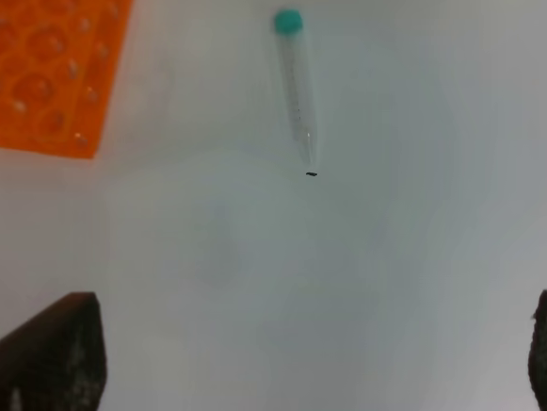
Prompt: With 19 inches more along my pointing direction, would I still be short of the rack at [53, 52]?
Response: no

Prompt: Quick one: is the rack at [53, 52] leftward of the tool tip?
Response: yes

